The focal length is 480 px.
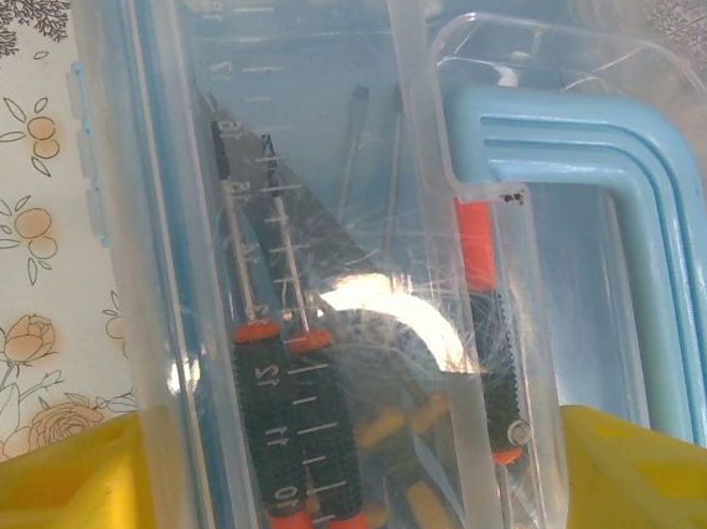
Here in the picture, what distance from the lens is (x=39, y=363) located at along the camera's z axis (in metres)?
0.184

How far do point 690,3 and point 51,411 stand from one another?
370mm

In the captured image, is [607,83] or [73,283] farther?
[607,83]

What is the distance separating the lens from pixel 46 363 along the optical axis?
185mm

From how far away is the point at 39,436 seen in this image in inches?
7.23

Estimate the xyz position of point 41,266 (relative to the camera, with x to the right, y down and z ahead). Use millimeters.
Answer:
(-120, 1, 185)

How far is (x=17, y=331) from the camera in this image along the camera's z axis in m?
0.183

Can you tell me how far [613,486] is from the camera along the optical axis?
2.51 inches

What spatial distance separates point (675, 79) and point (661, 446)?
10.23 inches

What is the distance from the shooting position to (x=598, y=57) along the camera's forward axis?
249 millimetres

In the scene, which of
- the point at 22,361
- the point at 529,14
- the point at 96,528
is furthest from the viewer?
the point at 529,14

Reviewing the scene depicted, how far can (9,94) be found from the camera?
0.184m

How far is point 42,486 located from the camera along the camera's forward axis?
0.226 ft

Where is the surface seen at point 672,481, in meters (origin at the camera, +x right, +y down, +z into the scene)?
(0.046, 0.031, 0.069)

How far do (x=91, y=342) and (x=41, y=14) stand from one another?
0.426 ft

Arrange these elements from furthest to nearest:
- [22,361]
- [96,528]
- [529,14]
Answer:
[529,14]
[22,361]
[96,528]

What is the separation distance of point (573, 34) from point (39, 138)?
0.834ft

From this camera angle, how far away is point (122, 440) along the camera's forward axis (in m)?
0.080

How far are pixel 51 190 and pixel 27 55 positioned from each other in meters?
0.053

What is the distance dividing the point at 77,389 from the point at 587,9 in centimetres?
30.1

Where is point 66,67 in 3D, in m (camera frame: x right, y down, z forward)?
(-0.113, -0.078, 0.188)

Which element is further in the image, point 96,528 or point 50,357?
point 50,357

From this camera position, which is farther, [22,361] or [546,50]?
[546,50]
